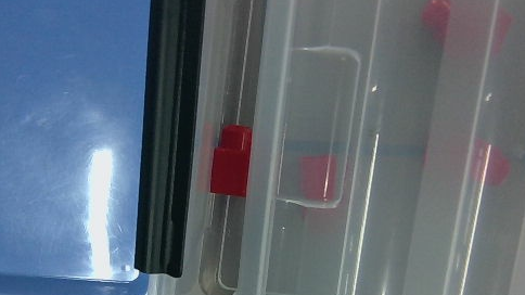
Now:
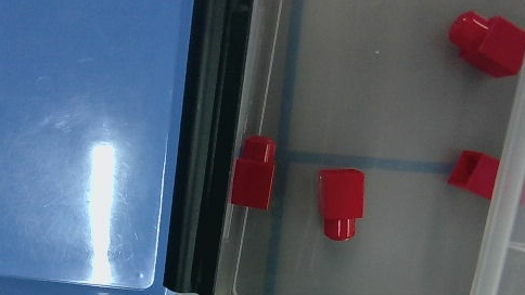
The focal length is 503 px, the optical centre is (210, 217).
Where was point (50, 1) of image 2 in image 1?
[27, 1]
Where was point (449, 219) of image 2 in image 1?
[429, 202]
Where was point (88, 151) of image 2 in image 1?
[70, 147]
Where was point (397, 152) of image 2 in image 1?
[374, 137]
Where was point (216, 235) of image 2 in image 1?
[182, 216]
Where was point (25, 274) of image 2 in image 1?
[13, 271]
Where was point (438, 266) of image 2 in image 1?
[421, 248]
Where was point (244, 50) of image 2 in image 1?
[201, 33]
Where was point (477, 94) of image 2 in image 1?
[451, 77]
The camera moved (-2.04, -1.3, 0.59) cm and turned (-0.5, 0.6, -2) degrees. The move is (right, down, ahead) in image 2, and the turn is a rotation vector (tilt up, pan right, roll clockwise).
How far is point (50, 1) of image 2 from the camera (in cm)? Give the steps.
In image 1: (27, 1)
Lens distortion: small
With the camera's turn undone = (27, 1) rotated by (0.5, -0.6, 2) degrees = (28, -11)
Parallax in x = 28 - 50 = -22 px
Pixels from centre = 28 - 210 = -182 px
Depth = (focal length * move right - pixels from centre * move ahead) / parallax = (503 * (-2.04) - (-182) * 0.59) / (-22) = (-1026.12 - (-107.38)) / (-22) = -918.74 / (-22) = 41.8 cm
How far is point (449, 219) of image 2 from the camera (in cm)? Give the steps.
In image 1: (429, 202)
Lens distortion: small
With the camera's turn undone = (429, 202) rotated by (0.5, -0.6, 2) degrees = (423, 205)
Parallax in x = 423 - 449 = -26 px
Pixels from centre = 423 - 210 = 213 px
Depth = (focal length * move right - pixels from centre * move ahead) / parallax = (503 * (-2.04) - 213 * 0.59) / (-26) = (-1026.12 - 125.67) / (-26) = -1151.79 / (-26) = 44.3 cm
